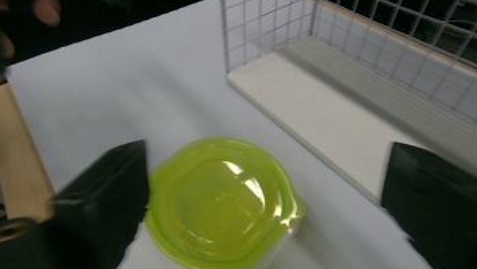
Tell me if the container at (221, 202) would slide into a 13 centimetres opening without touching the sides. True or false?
True
